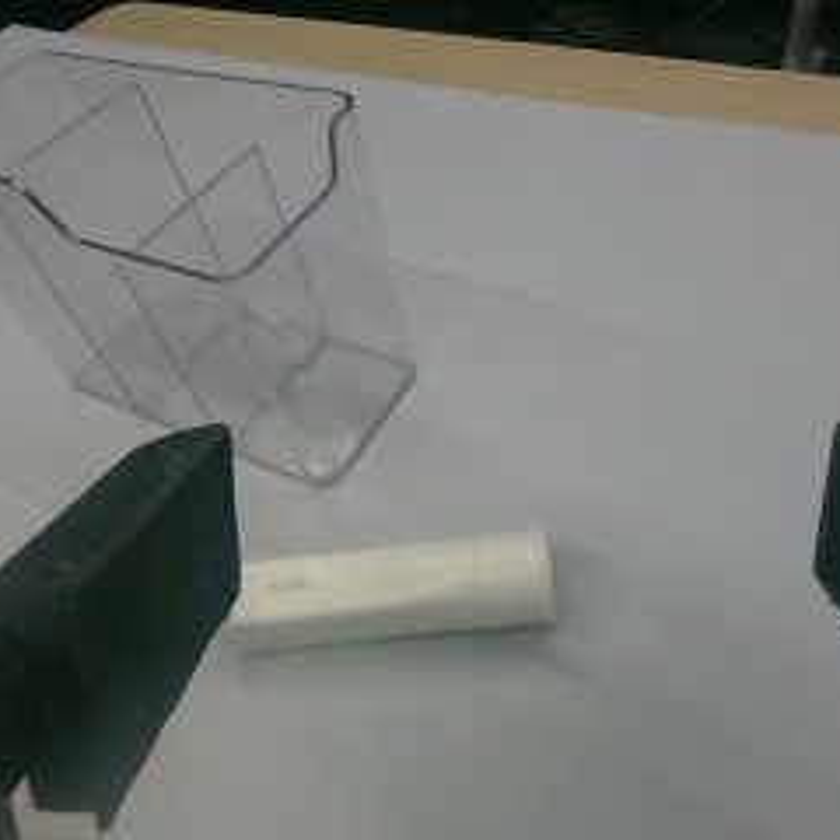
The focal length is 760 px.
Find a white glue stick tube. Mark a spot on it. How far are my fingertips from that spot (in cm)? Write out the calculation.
Where the fingertips would meet: pixel (517, 463), depth ≈ 11.2 cm
White glue stick tube: pixel (456, 586), depth ≈ 18.8 cm
Ahead = object depth - fingertip depth = 18.8 - 11.2 = 7.6 cm
Right of the fingertips ≈ -0.9 cm
Down from the fingertips ≈ 3.5 cm
Distance = √(ahead² + right² + down²) = √(7.6² + (-0.9)² + 3.5²) = 8.4 cm
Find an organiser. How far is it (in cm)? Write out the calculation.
Location: (152, 194)
Edges: (63, 54), (367, 439)
Size in the image = √((367 - 63)² + (439 - 54)²) = 491 px
Actual size ≈ 15.5 cm
Distance = focal length · actual size / size in the image = 760 · 15.5 / 491 = 24.0 cm
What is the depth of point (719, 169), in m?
0.322
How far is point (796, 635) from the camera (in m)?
0.193
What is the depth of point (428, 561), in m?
0.192
